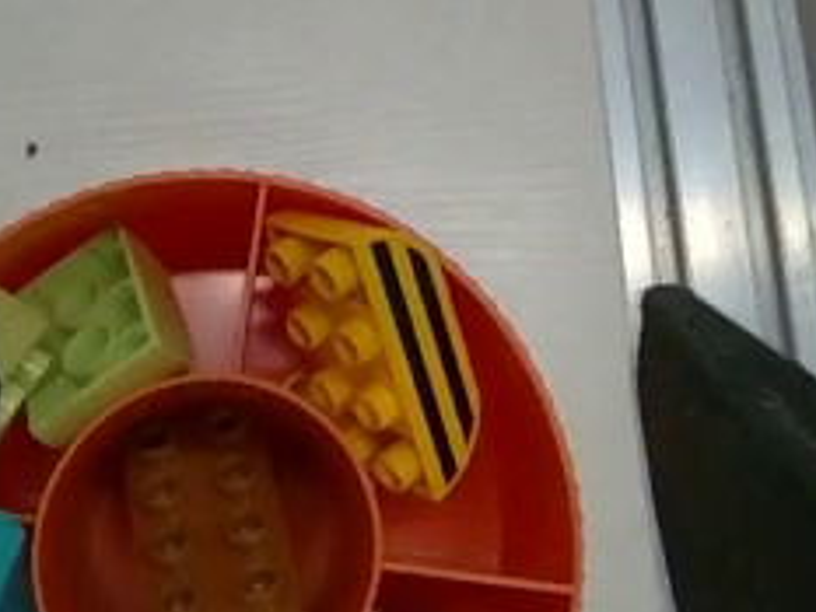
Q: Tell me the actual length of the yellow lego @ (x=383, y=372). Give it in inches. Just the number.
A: 2
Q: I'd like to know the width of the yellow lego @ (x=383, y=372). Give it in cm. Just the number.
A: 3
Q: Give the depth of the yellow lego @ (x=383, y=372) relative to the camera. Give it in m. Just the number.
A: 0.28
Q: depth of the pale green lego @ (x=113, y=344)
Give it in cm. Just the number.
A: 27
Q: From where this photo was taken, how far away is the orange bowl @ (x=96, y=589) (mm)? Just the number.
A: 252
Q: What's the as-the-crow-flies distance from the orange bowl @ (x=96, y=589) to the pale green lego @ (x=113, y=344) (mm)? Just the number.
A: 47
